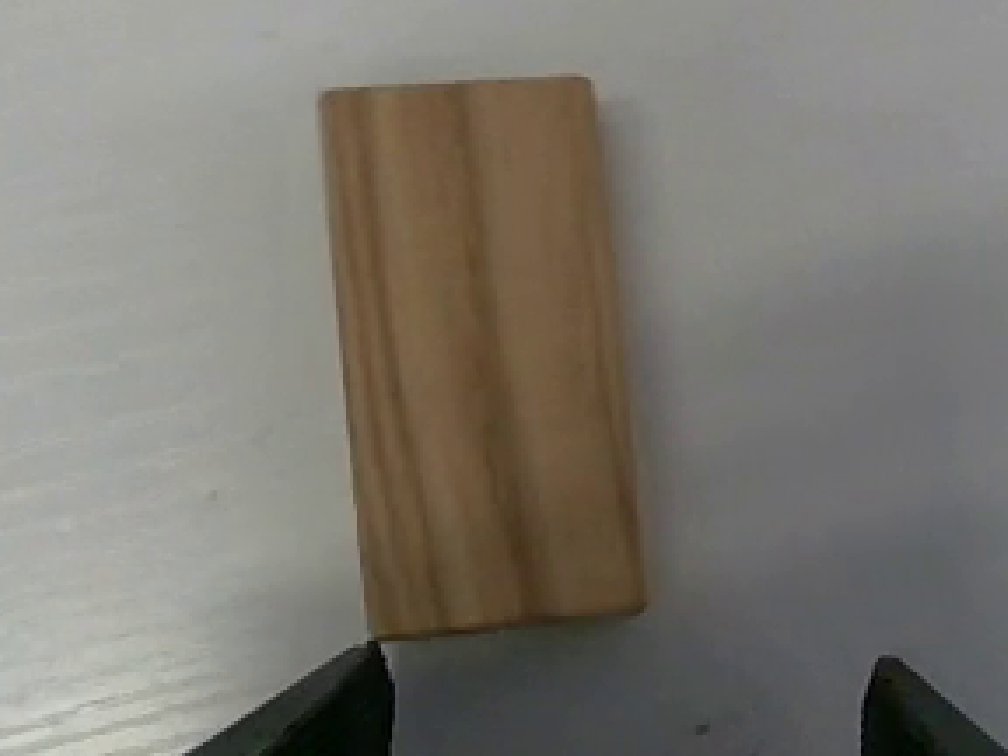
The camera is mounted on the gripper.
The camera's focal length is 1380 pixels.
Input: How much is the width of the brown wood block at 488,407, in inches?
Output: 1.2 in
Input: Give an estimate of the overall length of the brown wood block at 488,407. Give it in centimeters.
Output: 6.0 cm
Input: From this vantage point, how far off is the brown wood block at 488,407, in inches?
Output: 5.9 in
